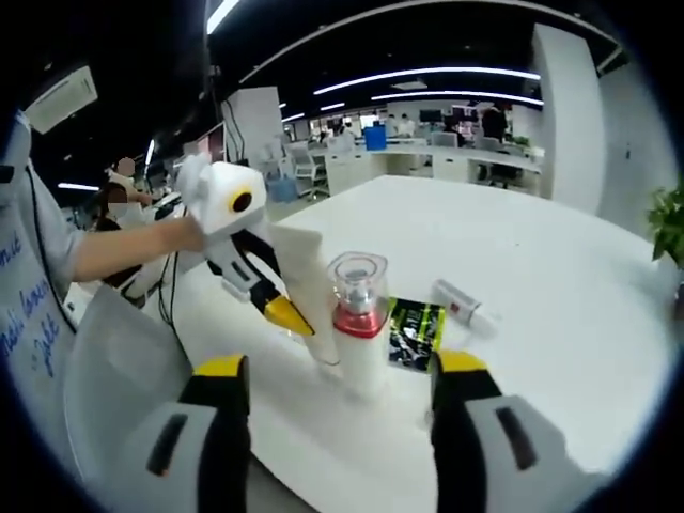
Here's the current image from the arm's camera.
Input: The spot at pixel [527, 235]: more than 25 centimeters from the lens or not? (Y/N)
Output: Y
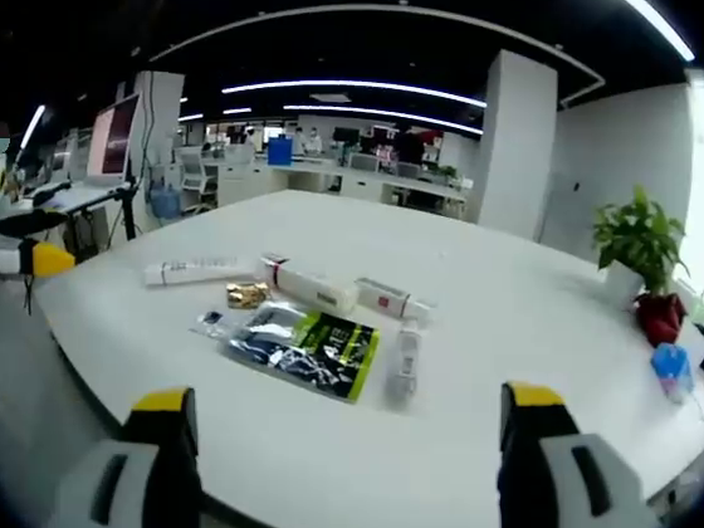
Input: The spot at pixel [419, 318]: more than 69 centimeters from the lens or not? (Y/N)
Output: N
